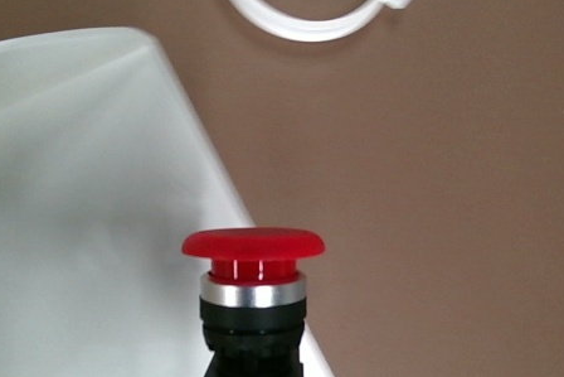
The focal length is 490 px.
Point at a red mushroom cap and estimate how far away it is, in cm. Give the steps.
Pixel: (253, 246)
Endpoints: (189, 255), (316, 255)
Size in pixels = 316 - 189 = 127 px
Real size ≈ 3.5 cm
Depth = focal length * real size / size in pixels = 490 * 3.5 / 127 = 13.5 cm
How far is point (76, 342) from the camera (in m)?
0.26
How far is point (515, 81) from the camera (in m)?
0.46
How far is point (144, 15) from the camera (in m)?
0.40
